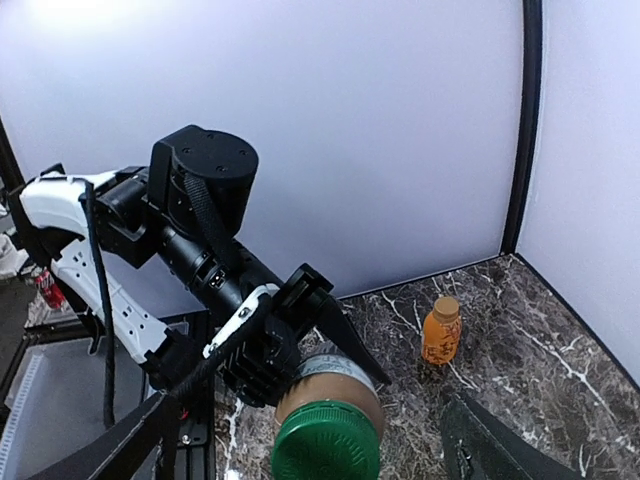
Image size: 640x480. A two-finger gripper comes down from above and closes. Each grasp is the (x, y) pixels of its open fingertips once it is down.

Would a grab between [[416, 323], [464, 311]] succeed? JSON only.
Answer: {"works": true}

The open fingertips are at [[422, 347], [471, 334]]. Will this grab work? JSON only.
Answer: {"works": false, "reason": "misses"}

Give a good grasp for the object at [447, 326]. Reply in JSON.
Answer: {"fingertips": [[420, 329], [470, 317]]}

